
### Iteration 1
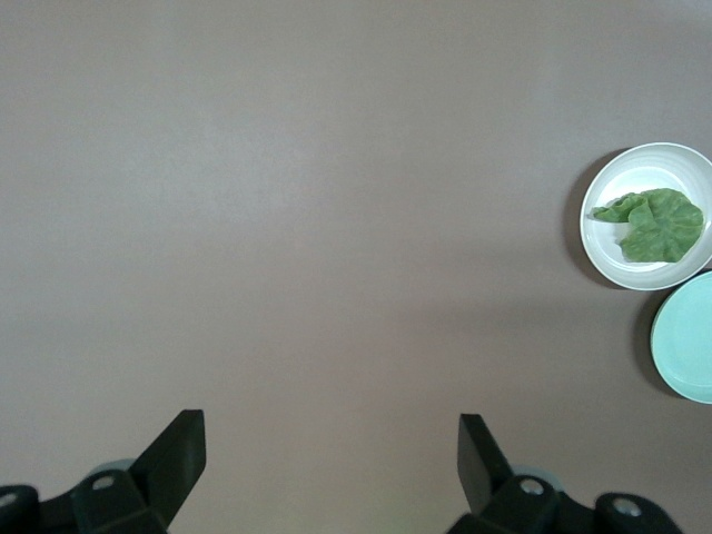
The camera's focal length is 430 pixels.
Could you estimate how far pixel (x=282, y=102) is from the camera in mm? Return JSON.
{"estimate_mm": 585}
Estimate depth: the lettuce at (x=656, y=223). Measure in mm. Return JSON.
{"estimate_mm": 584}
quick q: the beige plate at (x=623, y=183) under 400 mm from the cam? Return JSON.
{"estimate": false}

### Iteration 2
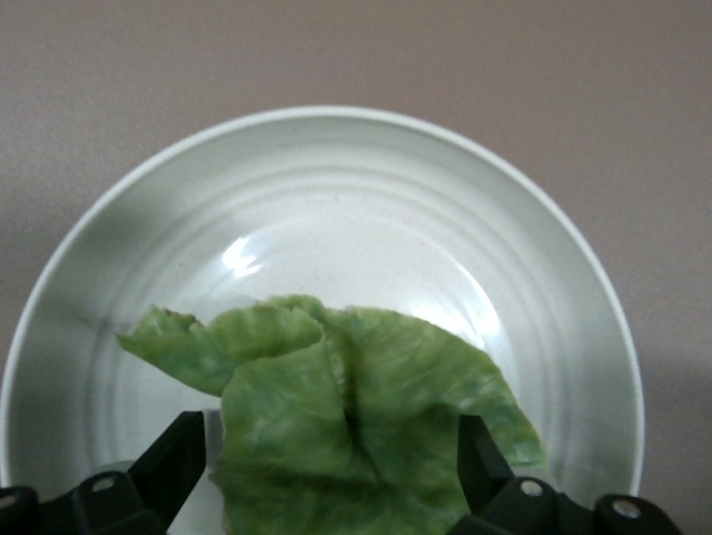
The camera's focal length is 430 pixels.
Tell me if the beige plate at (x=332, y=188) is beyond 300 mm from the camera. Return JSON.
{"estimate": false}
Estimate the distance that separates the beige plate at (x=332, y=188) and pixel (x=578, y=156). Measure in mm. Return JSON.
{"estimate_mm": 93}
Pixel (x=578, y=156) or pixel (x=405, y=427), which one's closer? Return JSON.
{"estimate": "pixel (x=405, y=427)"}
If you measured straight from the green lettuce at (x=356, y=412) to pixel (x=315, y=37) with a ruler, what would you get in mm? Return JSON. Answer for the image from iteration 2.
{"estimate_mm": 133}

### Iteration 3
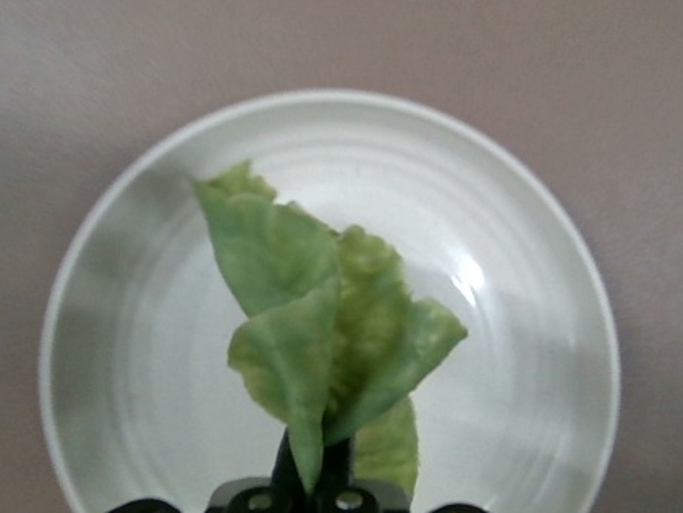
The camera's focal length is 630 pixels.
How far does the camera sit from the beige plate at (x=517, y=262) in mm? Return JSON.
{"estimate_mm": 224}
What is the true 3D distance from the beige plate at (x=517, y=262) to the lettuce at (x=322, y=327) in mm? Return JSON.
{"estimate_mm": 111}
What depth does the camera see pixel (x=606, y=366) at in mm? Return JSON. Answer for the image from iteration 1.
{"estimate_mm": 636}
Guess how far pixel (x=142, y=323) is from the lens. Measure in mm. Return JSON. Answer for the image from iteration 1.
{"estimate_mm": 637}
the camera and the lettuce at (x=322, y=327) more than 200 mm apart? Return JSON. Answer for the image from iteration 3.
{"estimate": false}
